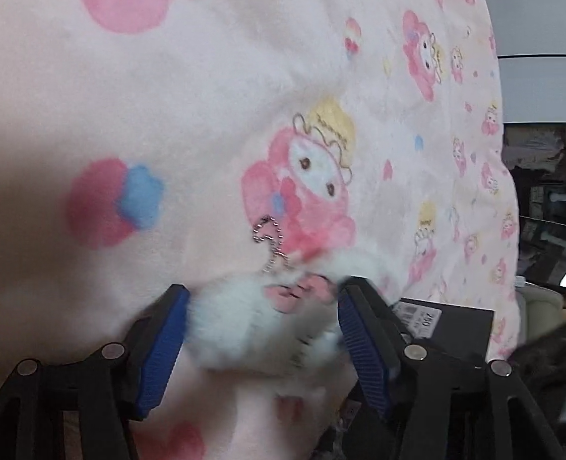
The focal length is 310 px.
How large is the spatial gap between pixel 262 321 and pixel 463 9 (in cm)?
70.0

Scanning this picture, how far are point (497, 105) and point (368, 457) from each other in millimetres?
773

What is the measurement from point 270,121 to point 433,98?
0.712 feet

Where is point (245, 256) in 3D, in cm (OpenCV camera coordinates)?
(-1.4, 1.0, 11.9)

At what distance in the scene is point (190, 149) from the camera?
0.307ft

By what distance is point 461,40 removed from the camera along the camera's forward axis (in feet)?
1.528

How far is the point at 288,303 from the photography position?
0.411ft

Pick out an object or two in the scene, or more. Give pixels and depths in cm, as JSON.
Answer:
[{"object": "box", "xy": [445, 322], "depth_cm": 24.9}, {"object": "small white plush cat", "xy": [254, 327], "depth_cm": 11.4}, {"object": "pink cartoon-print blanket", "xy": [62, 85], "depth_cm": 5.7}]

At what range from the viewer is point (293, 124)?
0.441ft

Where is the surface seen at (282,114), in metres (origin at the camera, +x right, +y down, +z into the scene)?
(0.000, -0.050, 0.128)

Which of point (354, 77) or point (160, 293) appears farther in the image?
point (354, 77)

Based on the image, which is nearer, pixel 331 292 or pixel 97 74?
pixel 97 74

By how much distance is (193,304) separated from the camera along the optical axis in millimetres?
99

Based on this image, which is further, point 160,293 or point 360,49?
point 360,49

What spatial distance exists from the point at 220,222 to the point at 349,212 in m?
0.089

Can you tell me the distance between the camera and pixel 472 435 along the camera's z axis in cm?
5.7

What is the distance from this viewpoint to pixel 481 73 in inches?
20.59

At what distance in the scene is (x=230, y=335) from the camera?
106mm
